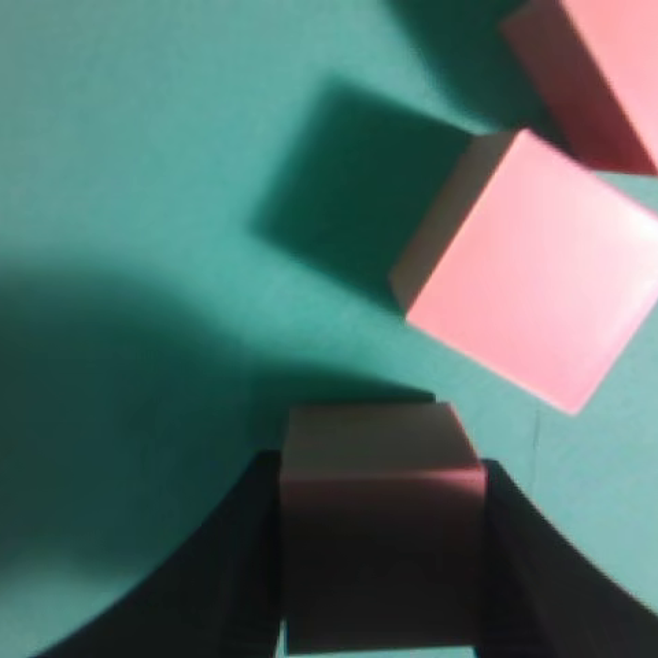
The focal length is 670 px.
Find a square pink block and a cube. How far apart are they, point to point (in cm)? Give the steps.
Square pink block: at (533, 267), depth ≈ 9.3 cm
Cube: at (381, 480), depth ≈ 9.8 cm
Offset across the image ≈ 3.7 cm
Depth offset = 9.8 - 9.3 = 0.5 cm
Straight-line distance = √(offset across the image² + depth offset²) = √(3.7² + 0.5²) = 3.7 cm
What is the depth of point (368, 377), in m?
0.126
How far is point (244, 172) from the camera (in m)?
0.115
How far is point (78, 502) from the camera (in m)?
0.126
